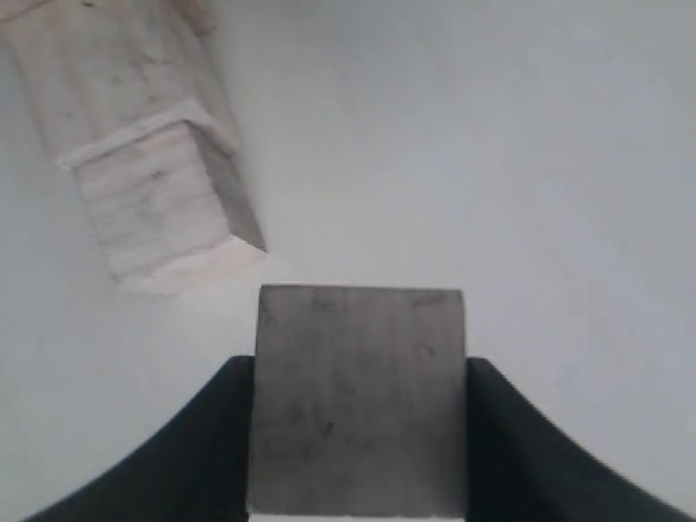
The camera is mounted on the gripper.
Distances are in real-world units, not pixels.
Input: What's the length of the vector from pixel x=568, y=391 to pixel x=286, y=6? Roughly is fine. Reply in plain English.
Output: ~8 in
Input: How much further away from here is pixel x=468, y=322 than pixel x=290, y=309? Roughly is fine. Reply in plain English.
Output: About 6 in.
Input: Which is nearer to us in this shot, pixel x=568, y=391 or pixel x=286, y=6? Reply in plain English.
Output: Pixel x=568, y=391.
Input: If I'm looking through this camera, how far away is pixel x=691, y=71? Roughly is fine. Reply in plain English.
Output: Maybe 10 in.
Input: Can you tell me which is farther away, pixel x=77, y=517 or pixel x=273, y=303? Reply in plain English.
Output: Farther: pixel x=273, y=303
